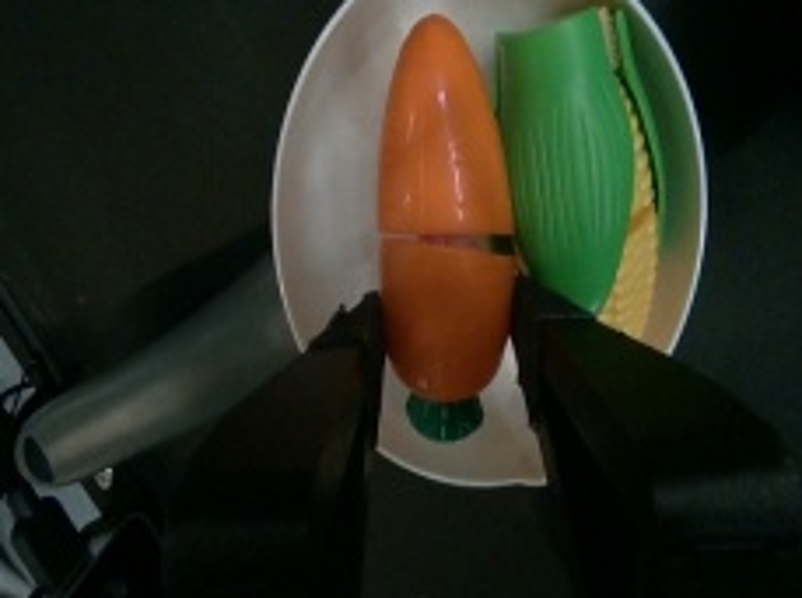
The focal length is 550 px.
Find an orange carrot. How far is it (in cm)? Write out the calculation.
Location: (446, 208)
Endpoints: (383, 231), (513, 225)
Size in pixels = sqrt((513 - 383)^2 + (231 - 225)^2) = 130 px
Real size ≈ 3.1 cm
Distance = focal length * real size / size in pixels = 550 * 3.1 / 130 = 13.1 cm
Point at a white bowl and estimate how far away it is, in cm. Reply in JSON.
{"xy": [337, 47], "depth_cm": 14.9}
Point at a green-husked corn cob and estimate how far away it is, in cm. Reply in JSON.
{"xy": [597, 134], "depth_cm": 13.6}
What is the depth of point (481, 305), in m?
0.127
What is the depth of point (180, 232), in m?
0.192
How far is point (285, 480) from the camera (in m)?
0.074
